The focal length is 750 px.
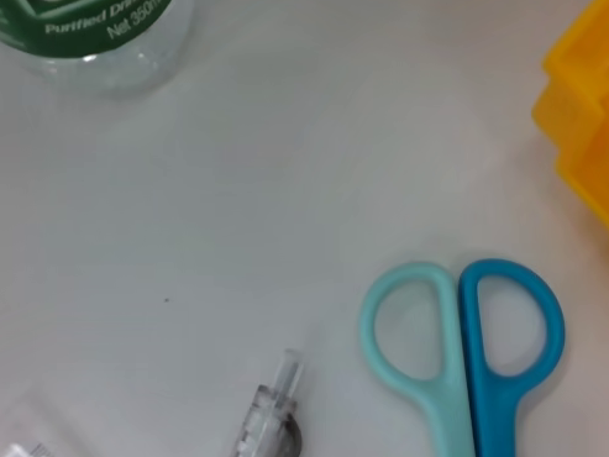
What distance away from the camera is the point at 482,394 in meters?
0.195

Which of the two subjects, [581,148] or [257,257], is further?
[257,257]

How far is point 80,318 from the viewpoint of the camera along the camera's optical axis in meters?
0.206

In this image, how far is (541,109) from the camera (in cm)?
18.0

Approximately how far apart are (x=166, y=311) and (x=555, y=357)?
0.104 meters

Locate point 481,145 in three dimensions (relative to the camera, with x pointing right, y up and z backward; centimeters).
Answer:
(5.1, 2.4, -21.8)

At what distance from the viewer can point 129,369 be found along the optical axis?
0.663ft

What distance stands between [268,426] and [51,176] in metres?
0.095

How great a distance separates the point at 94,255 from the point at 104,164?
27 millimetres

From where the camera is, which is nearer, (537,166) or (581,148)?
(581,148)

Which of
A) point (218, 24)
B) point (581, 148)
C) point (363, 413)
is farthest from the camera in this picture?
point (218, 24)

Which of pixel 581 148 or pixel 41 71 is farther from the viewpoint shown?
pixel 41 71

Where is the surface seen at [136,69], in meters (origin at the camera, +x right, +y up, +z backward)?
(-0.048, 0.045, -0.211)

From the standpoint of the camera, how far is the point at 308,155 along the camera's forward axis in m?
0.218

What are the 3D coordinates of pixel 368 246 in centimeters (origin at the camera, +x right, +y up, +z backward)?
(1.8, -0.5, -21.0)

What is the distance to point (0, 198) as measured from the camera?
216 mm

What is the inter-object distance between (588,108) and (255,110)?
99 millimetres

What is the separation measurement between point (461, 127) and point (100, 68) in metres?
0.104

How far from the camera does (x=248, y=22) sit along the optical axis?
9.03 inches

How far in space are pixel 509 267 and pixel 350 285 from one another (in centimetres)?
4.3

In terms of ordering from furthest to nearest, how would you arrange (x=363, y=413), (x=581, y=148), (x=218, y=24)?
(x=218, y=24), (x=363, y=413), (x=581, y=148)

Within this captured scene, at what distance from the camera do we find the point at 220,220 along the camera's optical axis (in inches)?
8.38

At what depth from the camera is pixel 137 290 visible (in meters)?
0.208
